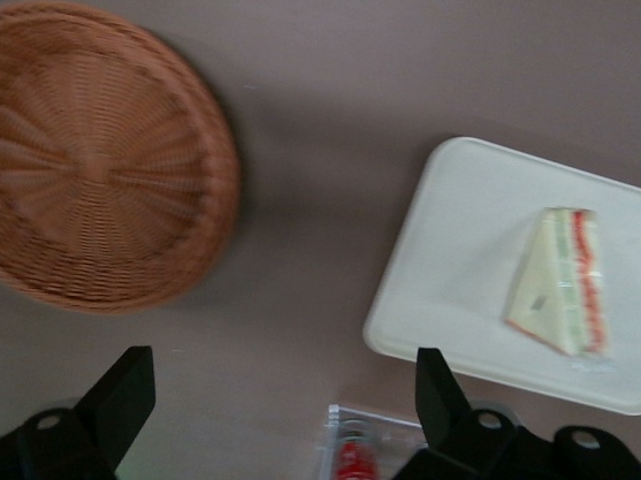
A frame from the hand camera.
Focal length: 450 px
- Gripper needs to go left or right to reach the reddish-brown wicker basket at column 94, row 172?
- Left.
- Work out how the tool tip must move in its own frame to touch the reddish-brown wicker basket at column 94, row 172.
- 21.4 cm left; 4.2 cm up; 29.6 cm forward.
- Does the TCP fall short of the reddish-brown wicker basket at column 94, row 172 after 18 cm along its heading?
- Yes.
